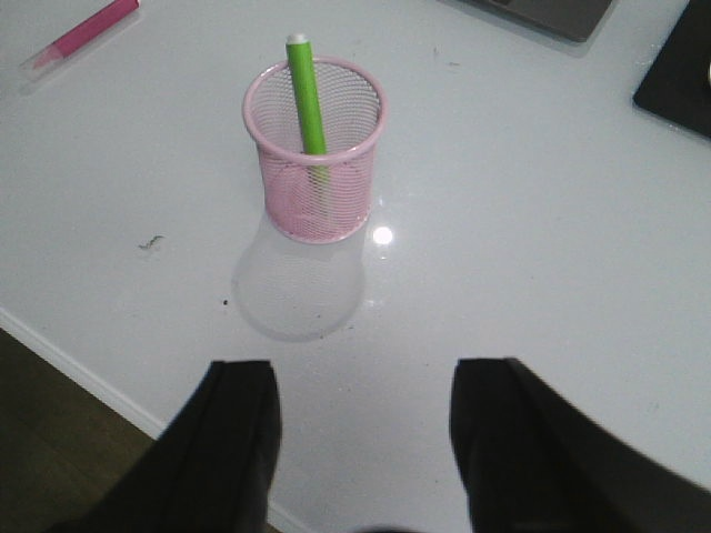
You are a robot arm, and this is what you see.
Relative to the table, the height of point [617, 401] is 0.000 m.
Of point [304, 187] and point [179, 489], point [179, 489] is higher.
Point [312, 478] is 0.000 m above the table.
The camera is 0.344 m above the table.
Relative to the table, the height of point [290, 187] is 0.065 m.
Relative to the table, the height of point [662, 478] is 0.265 m.
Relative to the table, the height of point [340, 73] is 0.092 m.
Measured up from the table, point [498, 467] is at 0.254 m.
